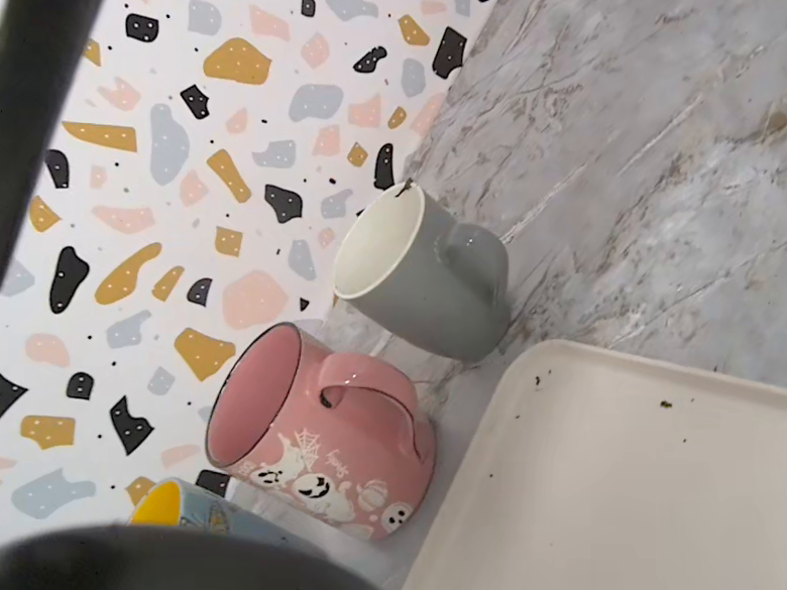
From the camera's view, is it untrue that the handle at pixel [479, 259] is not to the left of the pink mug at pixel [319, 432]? no
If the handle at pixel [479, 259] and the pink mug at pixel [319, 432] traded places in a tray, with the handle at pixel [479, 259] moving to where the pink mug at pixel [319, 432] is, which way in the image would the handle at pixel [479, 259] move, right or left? left
